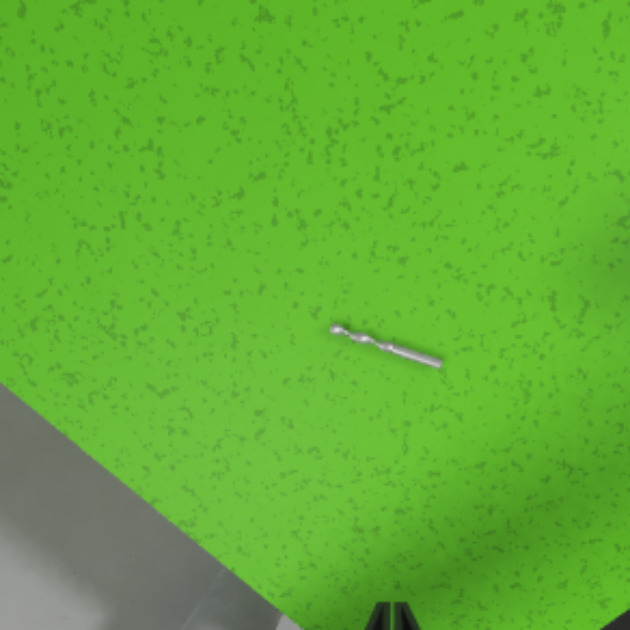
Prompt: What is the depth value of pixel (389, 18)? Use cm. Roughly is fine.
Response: That's 27 cm.

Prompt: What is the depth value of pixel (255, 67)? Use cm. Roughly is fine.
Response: That's 29 cm.

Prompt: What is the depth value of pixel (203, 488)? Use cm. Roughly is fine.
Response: That's 31 cm.

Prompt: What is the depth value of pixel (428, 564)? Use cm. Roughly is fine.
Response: That's 28 cm.

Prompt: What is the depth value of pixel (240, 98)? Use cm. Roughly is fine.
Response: That's 29 cm.

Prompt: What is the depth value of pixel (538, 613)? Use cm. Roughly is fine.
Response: That's 26 cm.

